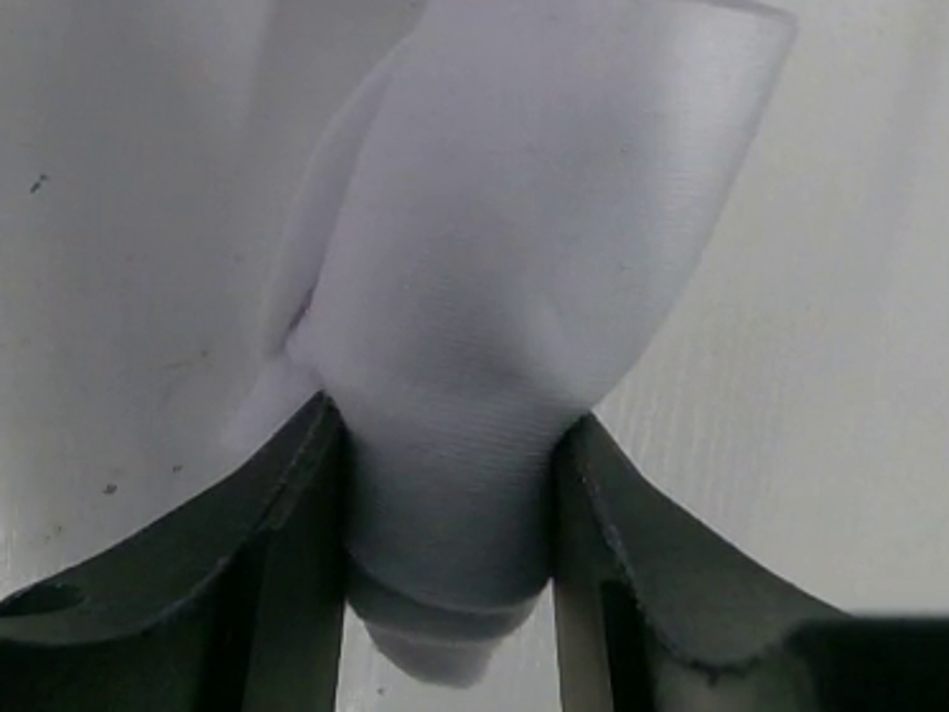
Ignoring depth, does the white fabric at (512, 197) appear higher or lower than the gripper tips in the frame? Higher.
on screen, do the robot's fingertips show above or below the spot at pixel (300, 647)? Above.
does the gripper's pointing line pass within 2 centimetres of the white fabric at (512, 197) Nope.
